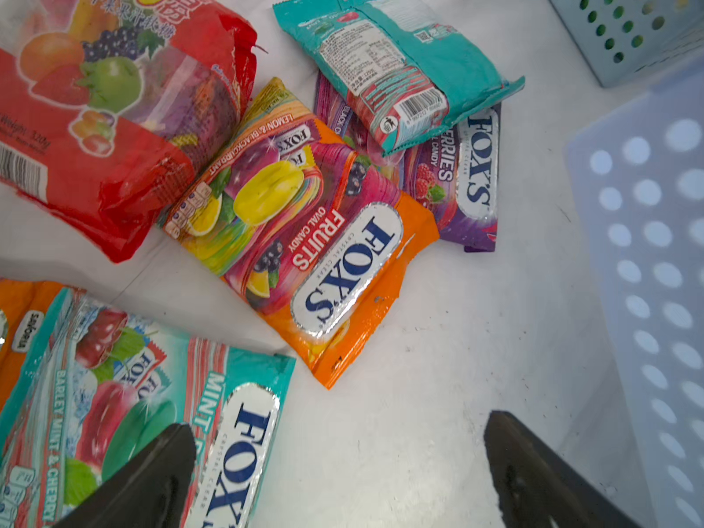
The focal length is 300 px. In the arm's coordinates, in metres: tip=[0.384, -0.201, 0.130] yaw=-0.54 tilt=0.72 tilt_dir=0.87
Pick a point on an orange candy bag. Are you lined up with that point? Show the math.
Orange candy bag: at (295, 221)
Going straight down, the gripper lands at: (297, 385)
Gap right in the image ~ -0.006 m
Gap up in the image ~ 0.094 m
Image right, in the arm's axes = (cos(yaw), sin(yaw)) = (cos(-0.54), sin(-0.54)) = (0.858, -0.514)
Image up, in the arm's axes = (-sin(yaw), cos(yaw)) = (0.514, 0.858)
Move = gap right * image right + gap up * image up = -0.006 * (0.858, -0.514) + 0.094 * (0.514, 0.858) = (0.043, 0.084) m
Goal = tip + move = (0.384, -0.201) + (0.043, 0.084) = (0.427, -0.117) m
Distance to move = sqrt(0.043**2 + 0.084**2) = 0.094 m
Lined up (within 0.02 m)? 0.094 >= 0.02, so no
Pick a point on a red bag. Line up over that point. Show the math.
Red bag: at (92, 101)
Going straight down, the gripper lands at: (297, 385)
Gap right in the image ~ -0.117 m
Gap up in the image ~ 0.144 m
Image right, in the arm's axes = (cos(yaw), sin(yaw)) = (cos(-0.54), sin(-0.54)) = (0.858, -0.514)
Image up, in the arm's axes = (-sin(yaw), cos(yaw)) = (0.514, 0.858)
Move = gap right * image right + gap up * image up = -0.117 * (0.858, -0.514) + 0.144 * (0.514, 0.858) = (-0.026, 0.184) m
Goal = tip + move = (0.384, -0.201) + (-0.026, 0.184) = (0.358, -0.017) m
Distance to move = sqrt((-0.026)**2 + 0.184**2) = 0.186 m
Lined up before moving (within 0.02 m)? 0.186 >= 0.02, so no
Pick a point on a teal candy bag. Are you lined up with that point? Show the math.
Teal candy bag: at (415, 78)
Going straight down, the gripper lands at: (297, 385)
Gap right in the image ~ 0.067 m
Gap up in the image ~ 0.178 m
Image right, in the arm's axes = (cos(yaw), sin(yaw)) = (cos(-0.54), sin(-0.54)) = (0.858, -0.514)
Image up, in the arm's axes = (-sin(yaw), cos(yaw)) = (0.514, 0.858)
Move = gap right * image right + gap up * image up = 0.067 * (0.858, -0.514) + 0.178 * (0.514, 0.858) = (0.149, 0.118) m
Goal = tip + move = (0.384, -0.201) + (0.149, 0.118) = (0.533, -0.083) m
Distance to move = sqrt(0.149**2 + 0.118**2) = 0.190 m
Lined up (within 0.02 m)? 0.190 >= 0.02, so no
